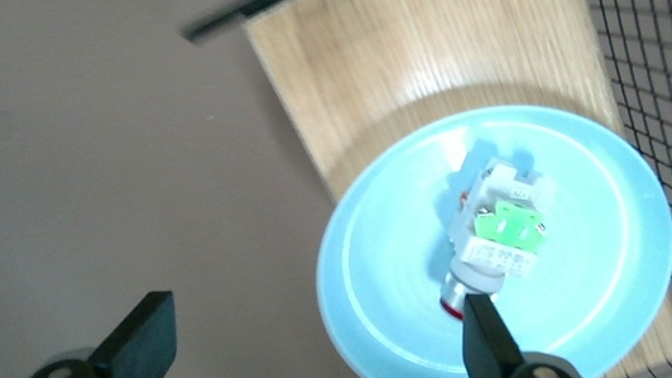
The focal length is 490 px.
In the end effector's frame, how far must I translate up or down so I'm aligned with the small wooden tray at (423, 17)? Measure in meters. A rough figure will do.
up 0.11m
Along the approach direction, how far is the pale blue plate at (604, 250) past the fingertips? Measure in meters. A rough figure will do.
0.10m
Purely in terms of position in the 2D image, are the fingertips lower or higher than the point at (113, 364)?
higher
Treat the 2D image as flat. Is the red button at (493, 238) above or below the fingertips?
above
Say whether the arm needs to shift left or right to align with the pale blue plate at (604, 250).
right
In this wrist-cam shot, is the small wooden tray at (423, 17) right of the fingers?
yes
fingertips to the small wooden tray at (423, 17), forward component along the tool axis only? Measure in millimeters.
78mm
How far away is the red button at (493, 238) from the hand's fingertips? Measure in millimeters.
104mm
